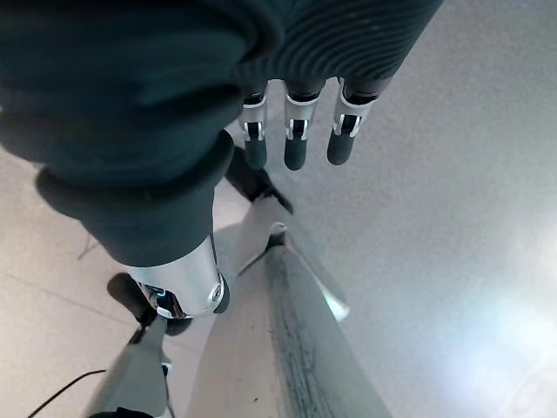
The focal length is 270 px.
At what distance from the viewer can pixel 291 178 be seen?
584 millimetres

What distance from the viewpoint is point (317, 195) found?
592mm

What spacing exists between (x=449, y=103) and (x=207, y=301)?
24.01 inches

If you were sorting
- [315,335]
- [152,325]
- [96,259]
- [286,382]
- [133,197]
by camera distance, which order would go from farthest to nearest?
1. [96,259]
2. [152,325]
3. [315,335]
4. [286,382]
5. [133,197]

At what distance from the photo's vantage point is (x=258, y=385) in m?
0.111

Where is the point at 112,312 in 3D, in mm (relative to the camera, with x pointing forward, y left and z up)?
(676, 372, -220)

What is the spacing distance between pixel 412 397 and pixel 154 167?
3.026 ft

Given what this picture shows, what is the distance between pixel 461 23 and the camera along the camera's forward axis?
49.5 cm

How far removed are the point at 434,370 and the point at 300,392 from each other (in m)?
0.810

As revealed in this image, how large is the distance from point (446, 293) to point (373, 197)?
30.2cm

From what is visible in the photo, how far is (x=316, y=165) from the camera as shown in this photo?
1.887ft

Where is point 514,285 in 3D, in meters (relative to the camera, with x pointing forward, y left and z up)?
(0.643, -0.585, -0.148)

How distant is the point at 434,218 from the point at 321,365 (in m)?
0.604

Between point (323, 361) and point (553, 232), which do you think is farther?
point (553, 232)

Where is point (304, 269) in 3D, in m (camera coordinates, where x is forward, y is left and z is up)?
(0.185, -0.026, -0.032)

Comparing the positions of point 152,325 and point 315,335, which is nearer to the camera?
point 315,335

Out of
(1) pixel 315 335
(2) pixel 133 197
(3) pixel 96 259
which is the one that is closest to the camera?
(2) pixel 133 197

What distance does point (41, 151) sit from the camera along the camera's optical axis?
62mm

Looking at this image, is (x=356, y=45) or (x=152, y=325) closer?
(x=356, y=45)

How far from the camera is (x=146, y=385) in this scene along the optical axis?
1.316 ft

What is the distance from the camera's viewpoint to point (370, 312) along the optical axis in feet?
2.192

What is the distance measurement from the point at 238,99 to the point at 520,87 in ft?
2.317

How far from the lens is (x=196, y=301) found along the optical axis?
0.148m
